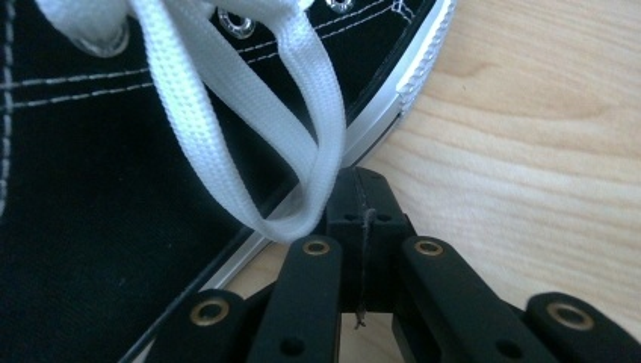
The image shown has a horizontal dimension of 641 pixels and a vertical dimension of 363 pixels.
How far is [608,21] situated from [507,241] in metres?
0.13

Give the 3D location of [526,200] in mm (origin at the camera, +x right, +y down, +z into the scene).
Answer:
(77, 7, 121)

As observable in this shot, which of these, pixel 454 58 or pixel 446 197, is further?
pixel 454 58

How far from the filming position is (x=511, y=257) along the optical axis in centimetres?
11.3

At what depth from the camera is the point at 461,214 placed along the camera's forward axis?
11.8cm

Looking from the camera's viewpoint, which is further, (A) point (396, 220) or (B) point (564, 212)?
(B) point (564, 212)

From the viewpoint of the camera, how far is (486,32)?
0.15 m

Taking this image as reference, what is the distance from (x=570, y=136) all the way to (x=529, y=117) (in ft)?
0.06

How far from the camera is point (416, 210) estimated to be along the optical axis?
0.388 ft

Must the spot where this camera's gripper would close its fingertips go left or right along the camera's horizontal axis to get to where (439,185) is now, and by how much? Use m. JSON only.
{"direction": "right", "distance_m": 0.035}

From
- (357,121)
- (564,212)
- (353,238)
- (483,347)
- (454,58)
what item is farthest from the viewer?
(454,58)

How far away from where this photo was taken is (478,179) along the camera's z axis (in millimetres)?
123

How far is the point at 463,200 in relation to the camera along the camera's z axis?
4.73 inches

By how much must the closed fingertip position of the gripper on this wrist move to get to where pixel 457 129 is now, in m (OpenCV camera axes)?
(0.046, -0.027, 0.019)

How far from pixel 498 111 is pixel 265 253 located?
0.11 metres

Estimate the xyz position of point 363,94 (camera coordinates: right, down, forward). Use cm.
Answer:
(1.3, -2.6, 10.0)

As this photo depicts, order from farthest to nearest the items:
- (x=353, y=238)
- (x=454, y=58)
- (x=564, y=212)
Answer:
(x=454, y=58), (x=564, y=212), (x=353, y=238)

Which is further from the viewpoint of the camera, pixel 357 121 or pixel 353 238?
pixel 357 121

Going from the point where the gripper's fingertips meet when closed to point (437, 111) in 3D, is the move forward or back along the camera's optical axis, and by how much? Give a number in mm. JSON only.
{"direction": "forward", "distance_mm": 21}

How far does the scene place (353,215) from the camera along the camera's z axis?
0.08 metres

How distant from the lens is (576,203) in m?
0.12

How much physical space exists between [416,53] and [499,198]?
62mm

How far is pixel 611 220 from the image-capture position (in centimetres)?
11.9

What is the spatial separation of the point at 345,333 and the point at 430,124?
0.08 m

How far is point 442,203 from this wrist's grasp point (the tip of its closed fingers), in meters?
0.04

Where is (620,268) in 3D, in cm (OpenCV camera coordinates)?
(10.4, 3.0, 11.3)
